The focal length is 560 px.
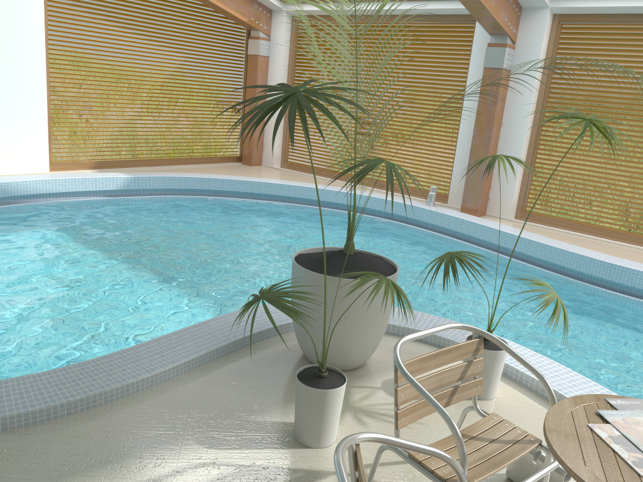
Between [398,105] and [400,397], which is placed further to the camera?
[398,105]

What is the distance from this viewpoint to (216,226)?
7.55 metres

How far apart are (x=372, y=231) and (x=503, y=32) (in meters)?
3.34

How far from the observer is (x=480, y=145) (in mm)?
8347

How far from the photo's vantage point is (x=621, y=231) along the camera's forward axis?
8016mm

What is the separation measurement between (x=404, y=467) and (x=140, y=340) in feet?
7.64

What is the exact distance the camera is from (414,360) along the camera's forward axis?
2177 mm

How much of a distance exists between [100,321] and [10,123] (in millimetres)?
5124

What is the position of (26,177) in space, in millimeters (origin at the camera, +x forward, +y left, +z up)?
(7767, 4121, 880)

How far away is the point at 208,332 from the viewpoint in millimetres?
3590

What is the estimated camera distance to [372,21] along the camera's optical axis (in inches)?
97.7

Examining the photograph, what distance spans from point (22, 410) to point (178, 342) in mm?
975

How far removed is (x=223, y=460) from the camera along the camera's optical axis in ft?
8.26

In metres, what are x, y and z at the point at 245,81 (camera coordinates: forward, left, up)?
(11.48, 1.56, 3.30)

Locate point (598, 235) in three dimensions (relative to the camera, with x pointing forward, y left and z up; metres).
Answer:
(7.97, -3.97, 0.09)

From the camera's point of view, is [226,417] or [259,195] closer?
[226,417]

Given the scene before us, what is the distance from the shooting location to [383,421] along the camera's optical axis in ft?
9.65

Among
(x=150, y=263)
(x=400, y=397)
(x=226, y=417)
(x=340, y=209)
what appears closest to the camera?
(x=400, y=397)

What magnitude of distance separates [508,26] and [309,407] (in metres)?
6.93

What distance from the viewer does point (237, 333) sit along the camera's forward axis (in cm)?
361

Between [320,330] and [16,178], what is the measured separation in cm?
624

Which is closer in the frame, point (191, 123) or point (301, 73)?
point (301, 73)

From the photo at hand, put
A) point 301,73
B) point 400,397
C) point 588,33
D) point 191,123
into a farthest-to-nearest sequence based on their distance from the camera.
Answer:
point 191,123
point 301,73
point 588,33
point 400,397
